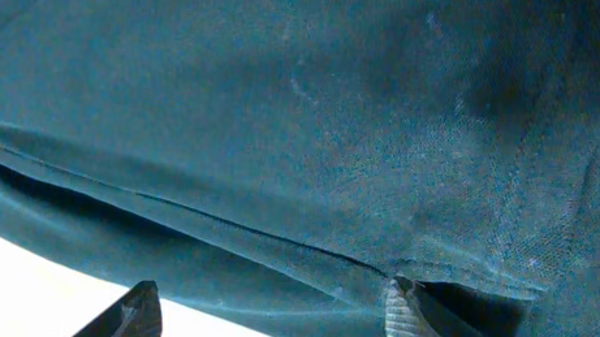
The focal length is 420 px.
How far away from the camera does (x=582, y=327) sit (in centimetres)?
15.4

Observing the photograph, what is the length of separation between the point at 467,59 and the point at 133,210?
17.7 cm

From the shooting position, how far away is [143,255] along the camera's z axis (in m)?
0.226

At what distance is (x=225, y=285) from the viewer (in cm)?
20.9

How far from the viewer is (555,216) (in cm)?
13.4

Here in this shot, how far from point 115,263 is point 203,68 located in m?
0.131

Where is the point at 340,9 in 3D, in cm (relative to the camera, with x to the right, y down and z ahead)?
(1.3, -5.4, 14.2)

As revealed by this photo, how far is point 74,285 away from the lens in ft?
0.965

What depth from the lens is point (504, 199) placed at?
13.6cm

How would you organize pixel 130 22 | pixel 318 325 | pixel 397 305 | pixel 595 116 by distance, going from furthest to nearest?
pixel 318 325 > pixel 130 22 > pixel 595 116 > pixel 397 305

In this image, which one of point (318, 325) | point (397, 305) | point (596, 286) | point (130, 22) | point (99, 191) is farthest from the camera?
point (99, 191)

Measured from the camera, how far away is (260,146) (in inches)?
6.56

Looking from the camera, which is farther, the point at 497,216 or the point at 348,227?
the point at 348,227

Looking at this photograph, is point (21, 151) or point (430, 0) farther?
point (21, 151)

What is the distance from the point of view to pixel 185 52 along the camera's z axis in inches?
6.73

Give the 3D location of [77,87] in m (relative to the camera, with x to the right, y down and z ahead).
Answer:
(-0.108, -0.039, 0.196)

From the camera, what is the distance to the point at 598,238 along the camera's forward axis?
0.463 feet

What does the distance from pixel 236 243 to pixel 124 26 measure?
0.362 ft

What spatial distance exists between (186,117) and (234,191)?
0.127ft

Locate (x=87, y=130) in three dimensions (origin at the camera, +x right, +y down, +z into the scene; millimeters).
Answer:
(-107, -19, 205)

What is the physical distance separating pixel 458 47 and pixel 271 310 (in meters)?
0.139

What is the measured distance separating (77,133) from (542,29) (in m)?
0.203
